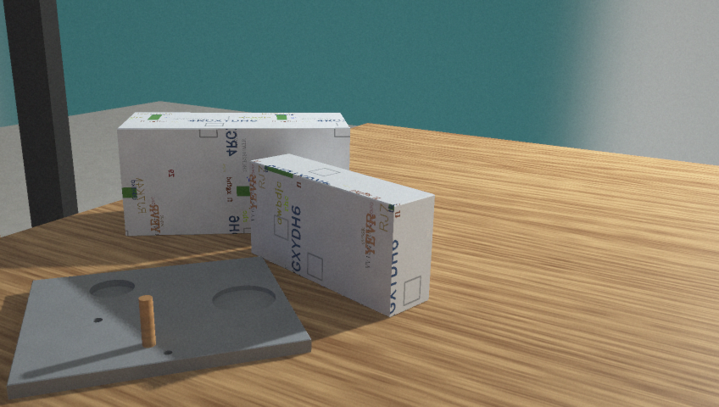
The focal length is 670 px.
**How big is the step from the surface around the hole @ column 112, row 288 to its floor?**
~5 millimeters

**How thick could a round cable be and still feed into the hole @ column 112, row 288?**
~30 millimeters

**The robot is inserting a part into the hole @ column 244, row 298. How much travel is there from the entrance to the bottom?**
~4 millimeters

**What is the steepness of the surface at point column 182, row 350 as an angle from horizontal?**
~0 degrees

